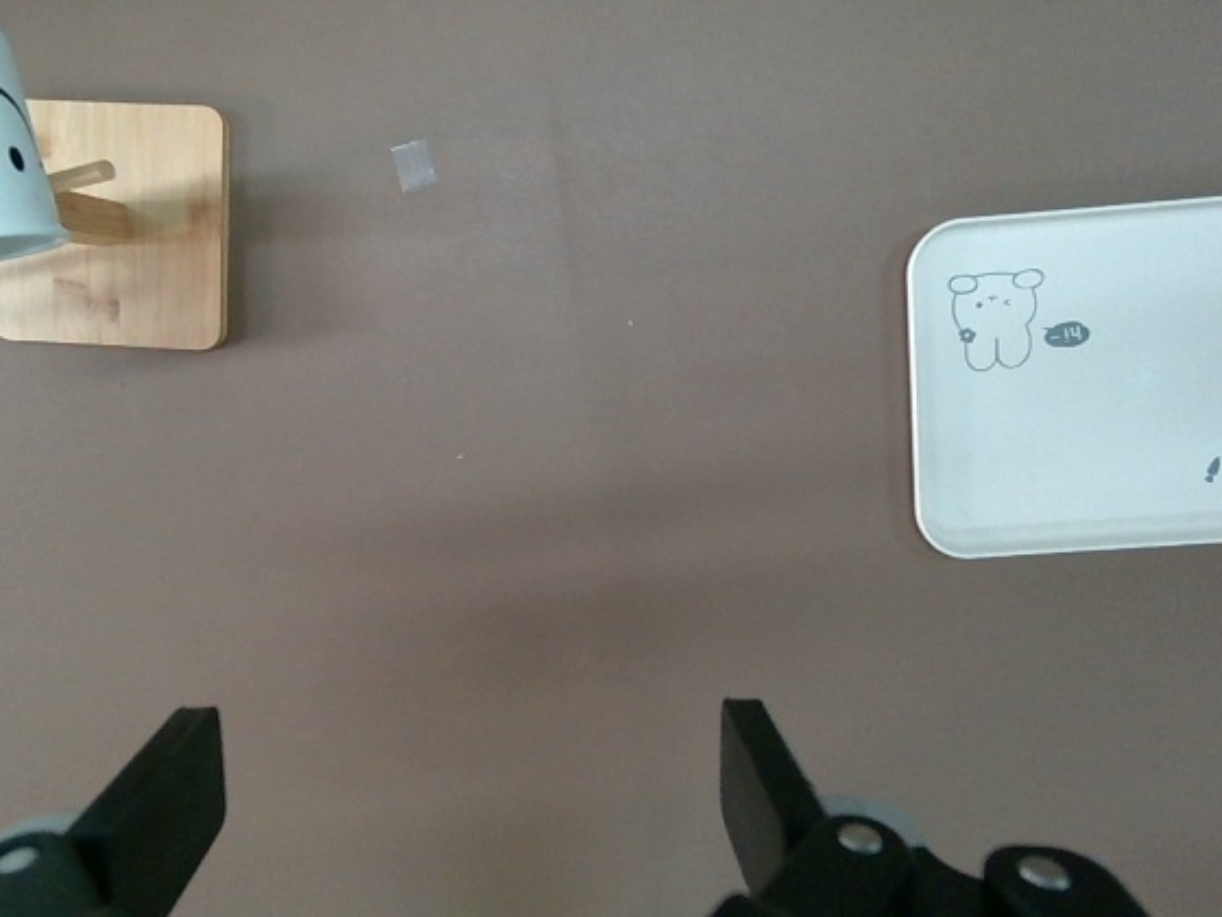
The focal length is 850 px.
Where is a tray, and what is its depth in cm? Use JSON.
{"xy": [1063, 337], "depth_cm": 53.7}
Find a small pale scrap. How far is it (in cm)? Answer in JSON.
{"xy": [415, 158], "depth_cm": 55.4}
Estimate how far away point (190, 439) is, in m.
0.584
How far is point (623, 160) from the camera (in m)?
0.546
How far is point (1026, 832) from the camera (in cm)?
57.6
